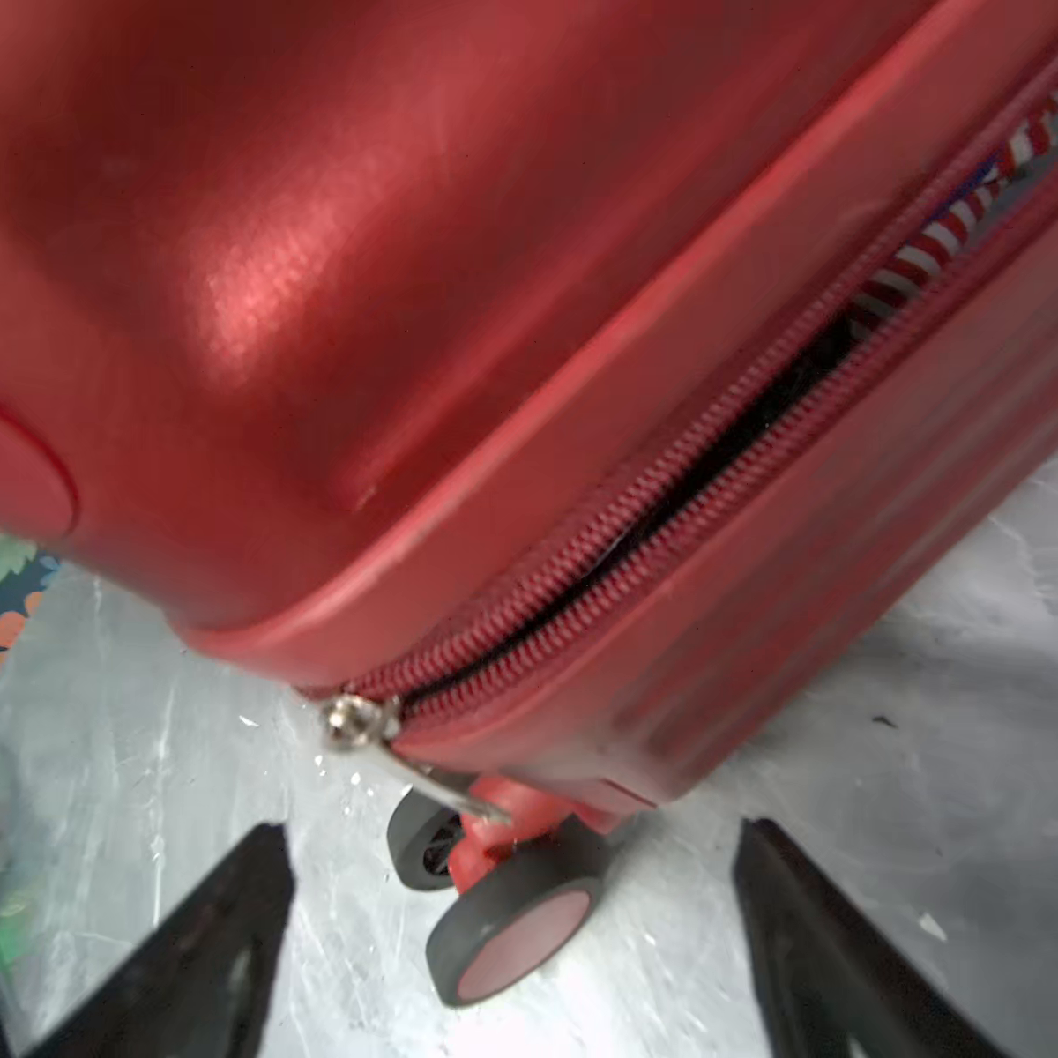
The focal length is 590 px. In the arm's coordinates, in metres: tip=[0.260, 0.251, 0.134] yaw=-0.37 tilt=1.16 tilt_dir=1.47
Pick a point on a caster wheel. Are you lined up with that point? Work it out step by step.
Caster wheel: at (511, 924)
Spot straight below the gripper: (708, 895)
Gap right in the image ≈ -0.041 m
Gap up in the image ≈ -0.007 m
Image right, in the arm's axes = (cos(yaw), sin(yaw)) = (cos(-0.37), sin(-0.37)) = (0.932, -0.362)
Image up, in the arm's axes = (-sin(yaw), cos(yaw)) = (0.362, 0.932)
Move = gap right * image right + gap up * image up = -0.041 * (0.932, -0.362) + (-0.007) * (0.362, 0.932) = (-0.041, 0.008) m
Goal = tip + move = (0.260, 0.251) + (-0.041, 0.008) = (0.219, 0.259) m
Length of the move = sqrt((-0.041)^2 + 0.008^2) = 0.042 m
Lined up (within 0.02 m)? 0.042 >= 0.02, so no
